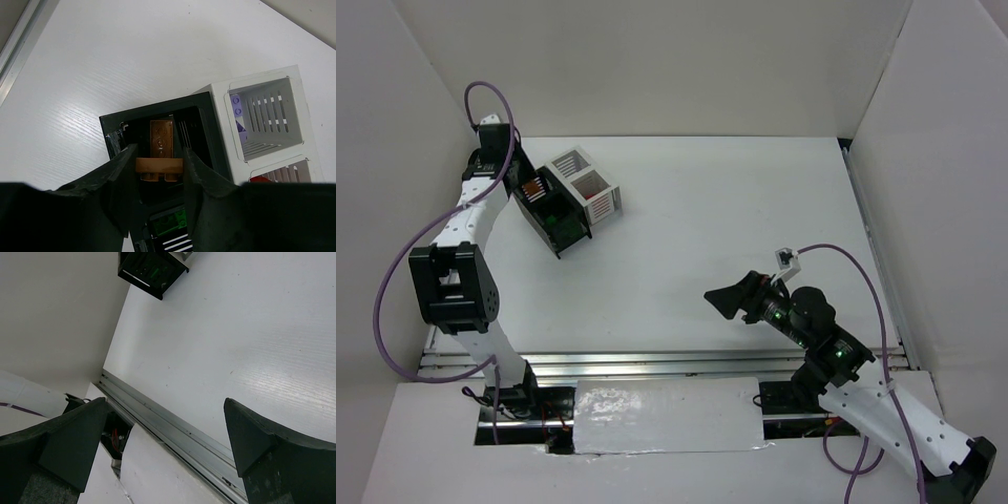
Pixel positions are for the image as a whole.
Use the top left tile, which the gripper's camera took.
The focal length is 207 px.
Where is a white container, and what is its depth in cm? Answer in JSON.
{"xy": [220, 99], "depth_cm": 20.5}
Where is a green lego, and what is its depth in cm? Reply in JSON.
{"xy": [168, 223], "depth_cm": 27.4}
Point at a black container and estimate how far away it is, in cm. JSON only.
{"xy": [116, 125], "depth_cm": 18.5}
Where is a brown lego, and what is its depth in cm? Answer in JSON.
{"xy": [159, 166], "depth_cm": 13.5}
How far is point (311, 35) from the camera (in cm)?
38.0
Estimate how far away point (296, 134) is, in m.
0.23
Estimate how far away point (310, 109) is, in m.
0.38
